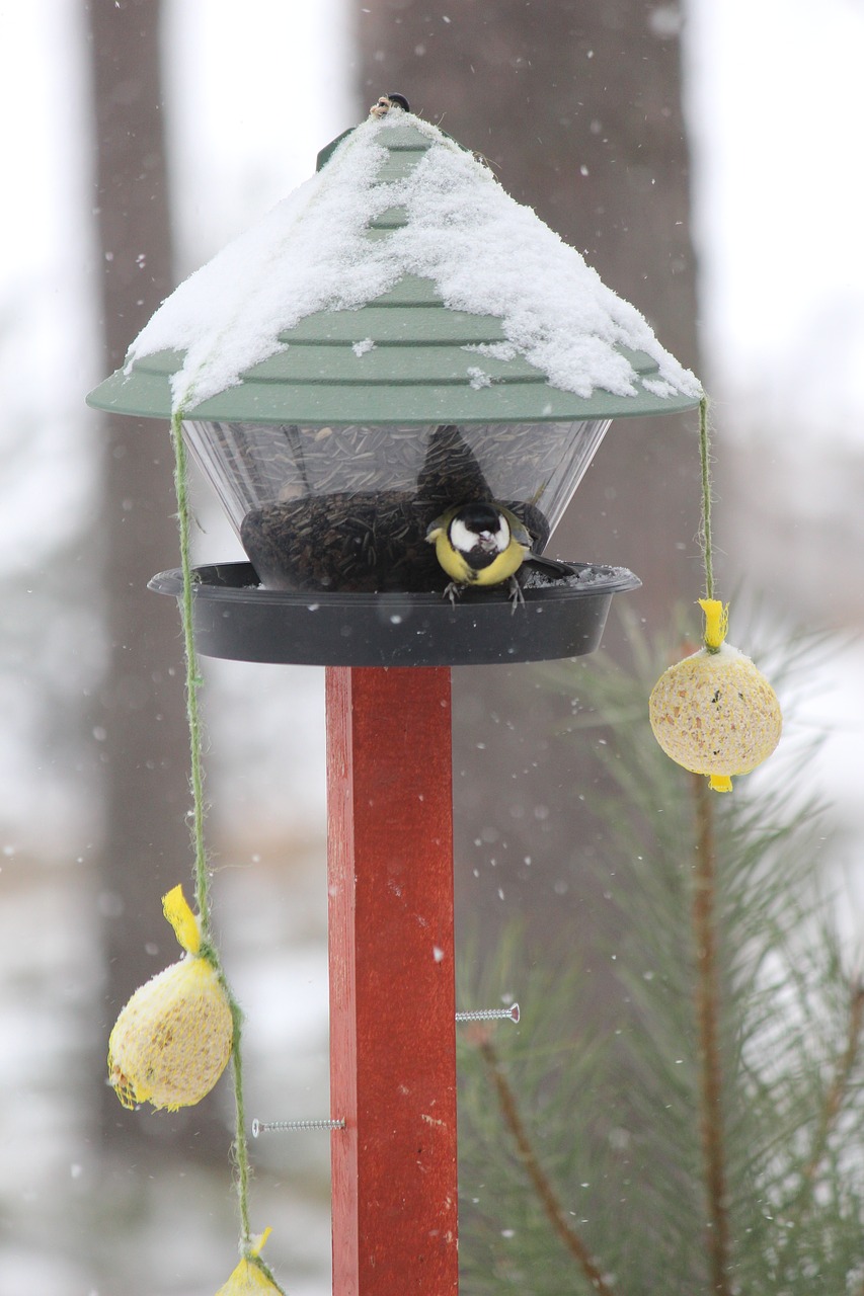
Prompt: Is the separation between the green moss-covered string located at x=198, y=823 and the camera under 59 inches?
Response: Yes.

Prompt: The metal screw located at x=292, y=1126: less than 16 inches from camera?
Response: No.

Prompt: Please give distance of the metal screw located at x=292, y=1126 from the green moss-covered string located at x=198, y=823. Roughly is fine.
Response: Approx. 8 inches.

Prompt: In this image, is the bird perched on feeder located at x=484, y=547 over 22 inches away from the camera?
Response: Yes.

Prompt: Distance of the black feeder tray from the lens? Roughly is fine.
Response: Approx. 37 inches.

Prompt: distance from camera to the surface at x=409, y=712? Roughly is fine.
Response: Approx. 40 inches.

